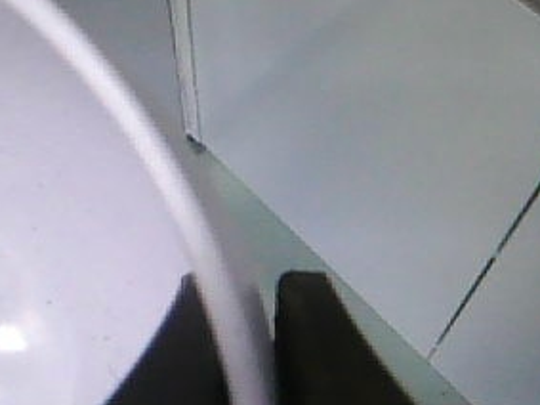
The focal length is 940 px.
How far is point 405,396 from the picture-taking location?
0.295ft

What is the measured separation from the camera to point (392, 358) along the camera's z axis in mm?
1164

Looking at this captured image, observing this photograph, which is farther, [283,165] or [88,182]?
[283,165]

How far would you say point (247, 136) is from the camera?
1035mm

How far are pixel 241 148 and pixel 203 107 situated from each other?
65 millimetres

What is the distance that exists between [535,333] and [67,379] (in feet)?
2.405

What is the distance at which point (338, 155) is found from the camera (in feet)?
2.981

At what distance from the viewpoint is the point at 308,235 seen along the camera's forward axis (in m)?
1.108

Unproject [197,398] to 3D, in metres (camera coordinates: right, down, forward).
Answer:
(-0.007, 0.018, 0.088)

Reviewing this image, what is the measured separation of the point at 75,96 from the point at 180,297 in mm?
52

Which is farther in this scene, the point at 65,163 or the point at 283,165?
the point at 283,165

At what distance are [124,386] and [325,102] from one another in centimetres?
77.8

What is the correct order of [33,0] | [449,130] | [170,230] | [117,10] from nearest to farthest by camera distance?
[33,0] → [170,230] → [449,130] → [117,10]

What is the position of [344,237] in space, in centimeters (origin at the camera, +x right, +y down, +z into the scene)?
(7.9, 3.7, 101.5)

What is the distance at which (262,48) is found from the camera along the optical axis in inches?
34.89

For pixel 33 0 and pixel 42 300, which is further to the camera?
pixel 42 300

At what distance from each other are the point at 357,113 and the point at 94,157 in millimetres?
686

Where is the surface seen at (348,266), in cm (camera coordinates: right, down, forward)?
(8.6, 7.0, 105.5)

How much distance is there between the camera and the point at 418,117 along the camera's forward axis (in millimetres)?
748

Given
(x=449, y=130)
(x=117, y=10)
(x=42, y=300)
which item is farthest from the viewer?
(x=117, y=10)

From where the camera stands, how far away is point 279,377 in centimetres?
10.4

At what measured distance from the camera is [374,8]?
68.8 cm
